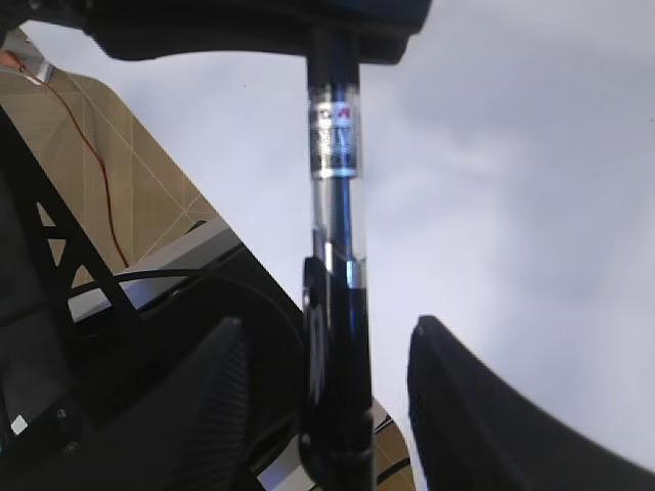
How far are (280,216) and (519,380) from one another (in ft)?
0.589

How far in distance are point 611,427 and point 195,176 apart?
30.4cm

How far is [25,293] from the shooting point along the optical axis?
0.476 meters

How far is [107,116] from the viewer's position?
52.93 inches

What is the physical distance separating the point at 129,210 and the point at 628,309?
128.0cm

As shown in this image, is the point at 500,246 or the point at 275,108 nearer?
the point at 500,246

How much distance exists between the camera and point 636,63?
0.883 feet

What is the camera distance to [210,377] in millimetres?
86

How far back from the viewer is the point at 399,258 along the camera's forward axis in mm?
316

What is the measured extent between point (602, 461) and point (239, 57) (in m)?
0.326

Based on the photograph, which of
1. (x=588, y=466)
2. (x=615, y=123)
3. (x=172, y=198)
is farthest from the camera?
(x=172, y=198)

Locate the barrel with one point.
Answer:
(335, 205)

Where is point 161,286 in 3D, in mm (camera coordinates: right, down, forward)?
(-236, 86, 708)

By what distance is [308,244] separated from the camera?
33.5cm

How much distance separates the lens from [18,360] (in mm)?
484

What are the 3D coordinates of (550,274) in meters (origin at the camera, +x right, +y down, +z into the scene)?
(0.126, 0.028, 0.288)

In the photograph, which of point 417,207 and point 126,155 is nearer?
point 417,207

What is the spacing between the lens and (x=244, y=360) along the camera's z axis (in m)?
0.107
